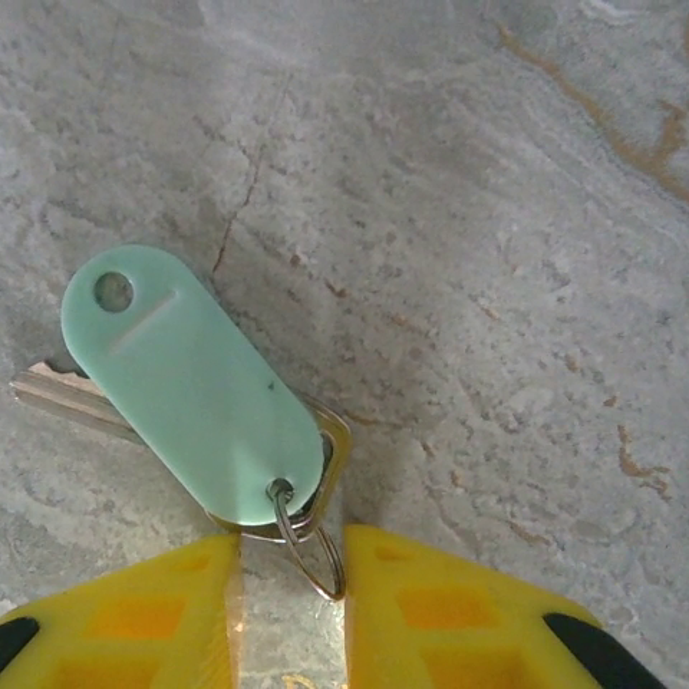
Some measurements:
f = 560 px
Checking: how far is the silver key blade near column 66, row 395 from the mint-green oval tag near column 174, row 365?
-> 1.9 centimetres
